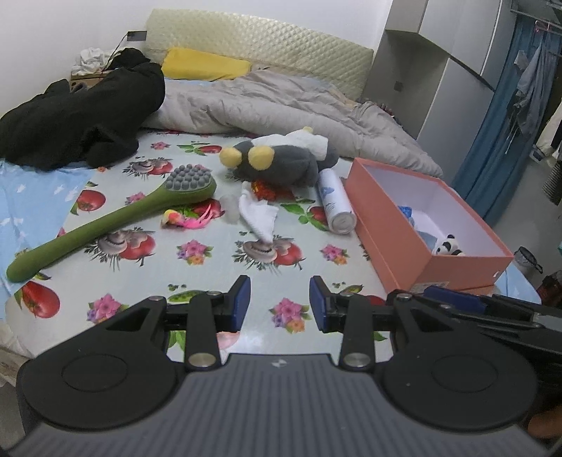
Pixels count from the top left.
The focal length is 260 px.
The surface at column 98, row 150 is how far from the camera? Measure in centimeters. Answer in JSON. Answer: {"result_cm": 49.9}
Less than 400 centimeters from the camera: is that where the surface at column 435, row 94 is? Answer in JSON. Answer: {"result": true}
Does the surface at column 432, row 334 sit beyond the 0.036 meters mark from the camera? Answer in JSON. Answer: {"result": true}
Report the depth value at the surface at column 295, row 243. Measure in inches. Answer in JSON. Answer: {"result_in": 19.2}
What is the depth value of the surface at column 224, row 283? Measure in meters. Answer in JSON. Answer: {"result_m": 0.371}
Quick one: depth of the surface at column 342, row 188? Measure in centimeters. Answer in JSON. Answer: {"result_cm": 59.0}
